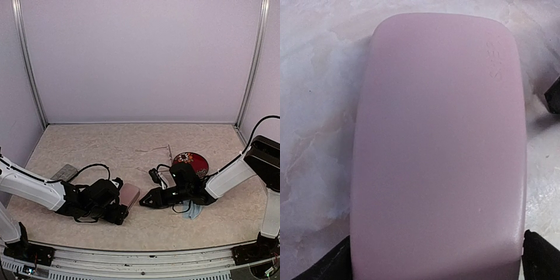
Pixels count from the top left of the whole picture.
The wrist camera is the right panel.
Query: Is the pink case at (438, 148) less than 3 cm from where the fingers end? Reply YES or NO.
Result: NO
